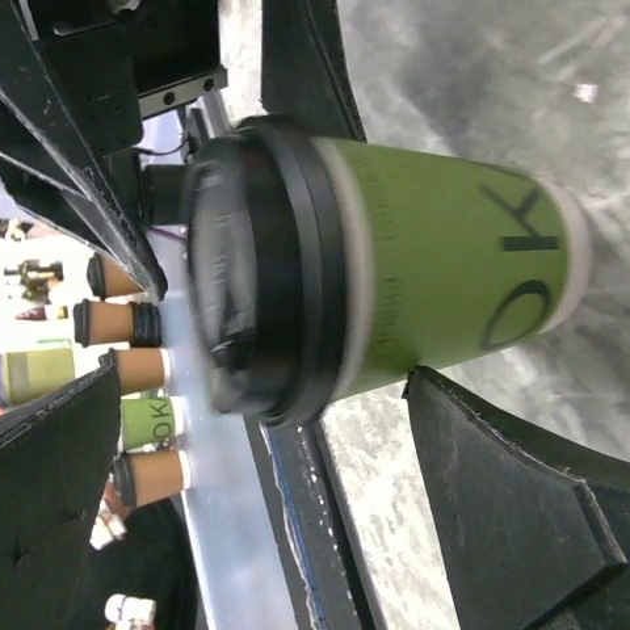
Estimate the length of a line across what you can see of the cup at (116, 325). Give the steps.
Actual span ≈ 6.2 cm
Endpoints: (116, 305), (116, 341)
Span in the image = 341 - 305 = 36 px
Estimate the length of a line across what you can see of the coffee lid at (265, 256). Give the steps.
Actual span ≈ 8.3 cm
Endpoints: (253, 119), (280, 424)
Span in the image = sqrt((280 - 253)^2 + (424 - 119)^2) = 306 px
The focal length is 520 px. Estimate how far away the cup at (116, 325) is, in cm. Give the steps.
Distance from the camera = focal length * actual span / span in the image = 520 * 6.2 / 36 = 89.6 cm
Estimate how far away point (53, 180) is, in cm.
16.9
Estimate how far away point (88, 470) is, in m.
0.122
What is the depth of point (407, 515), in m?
0.279
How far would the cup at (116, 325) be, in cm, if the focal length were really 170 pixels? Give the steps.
Distance from the camera = focal length * actual span / span in the image = 170 * 6.2 / 36 = 29.3 cm
